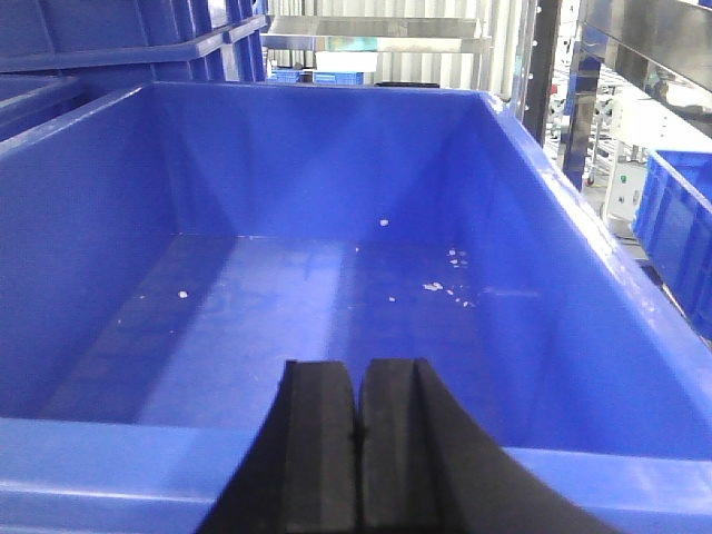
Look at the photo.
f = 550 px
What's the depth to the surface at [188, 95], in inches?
22.0 inches
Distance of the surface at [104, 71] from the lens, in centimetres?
57.3 centimetres
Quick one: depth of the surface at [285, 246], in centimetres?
60.1 centimetres
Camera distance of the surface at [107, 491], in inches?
5.0 inches
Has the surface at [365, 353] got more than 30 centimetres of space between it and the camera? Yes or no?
yes
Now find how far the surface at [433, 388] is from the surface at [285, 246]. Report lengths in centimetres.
51.0 centimetres
